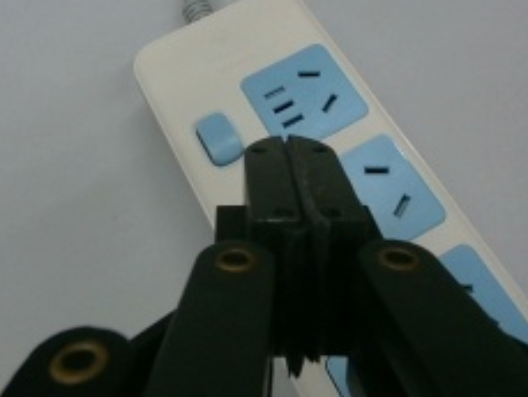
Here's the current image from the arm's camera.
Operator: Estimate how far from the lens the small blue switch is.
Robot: 170 millimetres
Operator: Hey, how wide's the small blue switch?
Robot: 12 millimetres
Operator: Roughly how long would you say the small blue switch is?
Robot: 18 millimetres
